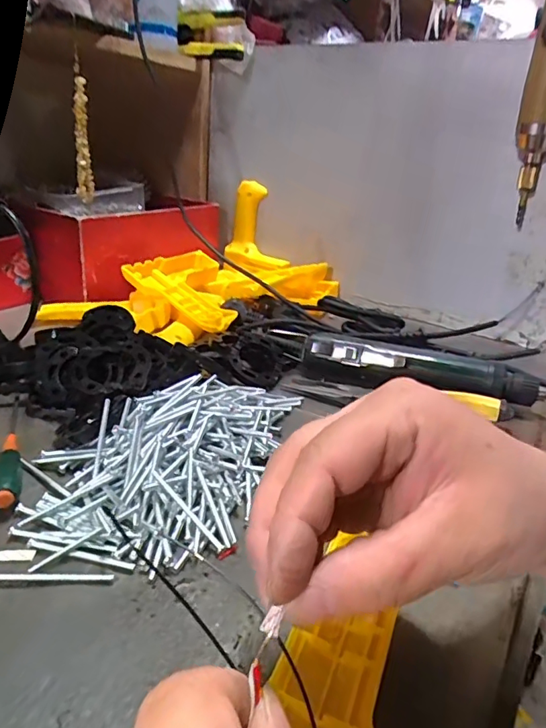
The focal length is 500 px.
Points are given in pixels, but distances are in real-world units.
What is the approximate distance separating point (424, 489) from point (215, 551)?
0.146 metres

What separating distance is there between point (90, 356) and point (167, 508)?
0.160m

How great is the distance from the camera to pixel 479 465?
16.3 cm

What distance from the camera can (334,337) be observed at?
0.495 meters

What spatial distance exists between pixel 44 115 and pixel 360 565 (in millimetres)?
823

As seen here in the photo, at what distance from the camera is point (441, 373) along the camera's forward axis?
1.544 feet

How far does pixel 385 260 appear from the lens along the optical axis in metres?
0.891

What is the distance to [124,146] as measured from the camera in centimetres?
78.0

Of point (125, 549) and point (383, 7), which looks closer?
point (125, 549)

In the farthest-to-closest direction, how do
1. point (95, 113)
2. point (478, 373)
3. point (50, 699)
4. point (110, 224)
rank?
point (95, 113), point (110, 224), point (478, 373), point (50, 699)

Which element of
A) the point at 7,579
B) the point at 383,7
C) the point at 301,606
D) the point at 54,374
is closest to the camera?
the point at 301,606

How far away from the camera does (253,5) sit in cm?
104.1

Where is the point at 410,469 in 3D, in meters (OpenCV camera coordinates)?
(0.045, 0.035, 0.165)

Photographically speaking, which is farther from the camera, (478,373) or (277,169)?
(277,169)

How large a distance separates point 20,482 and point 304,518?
0.228 m

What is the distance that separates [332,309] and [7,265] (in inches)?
15.69

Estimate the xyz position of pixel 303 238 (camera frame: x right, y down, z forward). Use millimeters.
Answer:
(57, -238, 956)

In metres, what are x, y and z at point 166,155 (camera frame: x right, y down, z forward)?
(-0.164, -0.322, 0.781)

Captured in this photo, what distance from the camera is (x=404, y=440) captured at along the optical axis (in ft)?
0.530

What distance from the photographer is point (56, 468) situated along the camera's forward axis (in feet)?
1.079

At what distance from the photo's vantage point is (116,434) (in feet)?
1.072

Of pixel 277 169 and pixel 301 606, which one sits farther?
pixel 277 169

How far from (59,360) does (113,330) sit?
0.054 metres
